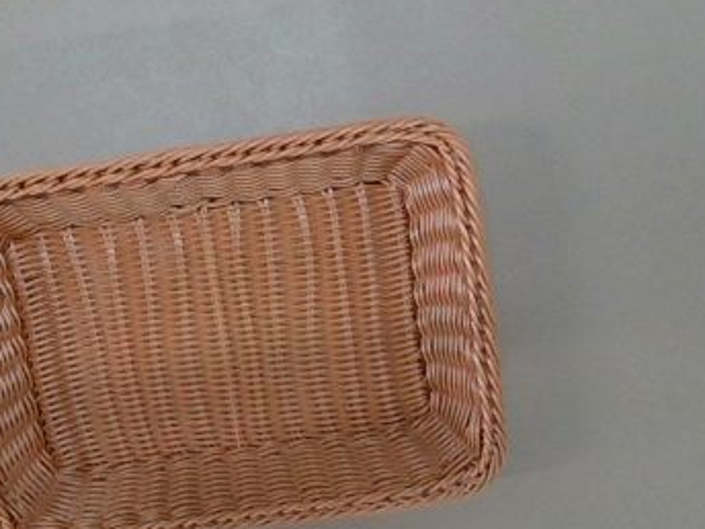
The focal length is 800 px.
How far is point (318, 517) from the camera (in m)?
0.505
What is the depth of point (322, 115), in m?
0.542
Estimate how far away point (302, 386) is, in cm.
56.0
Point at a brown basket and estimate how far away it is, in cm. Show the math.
Location: (232, 335)
Opposite edges: (189, 147), (241, 525)
Apparent size = sqrt((241 - 189)^2 + (525 - 147)^2) = 382 px
Physical size: about 24.0 cm
Distance from the camera = focal length * physical size / apparent size = 800 * 24.0 / 382 = 50.3 cm
